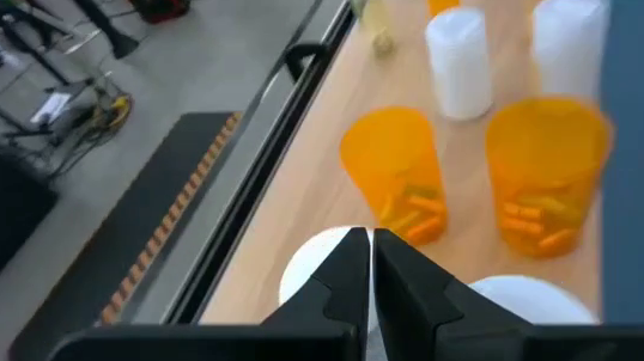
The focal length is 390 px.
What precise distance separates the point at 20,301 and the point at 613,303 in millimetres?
2360

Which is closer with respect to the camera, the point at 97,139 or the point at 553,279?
the point at 553,279

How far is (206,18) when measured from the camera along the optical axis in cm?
320.9

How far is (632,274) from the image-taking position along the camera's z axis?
28.2 centimetres

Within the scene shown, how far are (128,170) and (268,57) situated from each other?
107.4cm

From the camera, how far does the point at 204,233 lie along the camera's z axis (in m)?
1.726

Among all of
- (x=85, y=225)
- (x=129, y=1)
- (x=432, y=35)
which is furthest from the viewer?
(x=129, y=1)

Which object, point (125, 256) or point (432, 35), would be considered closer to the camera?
point (432, 35)

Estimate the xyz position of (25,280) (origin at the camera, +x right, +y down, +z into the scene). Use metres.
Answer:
(-1.479, 0.499, 1.974)

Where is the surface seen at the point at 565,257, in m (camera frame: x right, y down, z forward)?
(0.111, 0.035, 0.173)

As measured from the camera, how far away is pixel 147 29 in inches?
141.05

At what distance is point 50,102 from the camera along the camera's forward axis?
2.979 meters

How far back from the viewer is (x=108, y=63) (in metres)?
3.442

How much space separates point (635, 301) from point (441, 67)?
22.6 centimetres

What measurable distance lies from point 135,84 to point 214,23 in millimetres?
776

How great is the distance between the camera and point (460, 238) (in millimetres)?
198

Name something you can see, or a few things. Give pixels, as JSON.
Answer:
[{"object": "white bottle", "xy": [313, 262]}]

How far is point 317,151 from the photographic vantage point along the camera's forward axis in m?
0.282
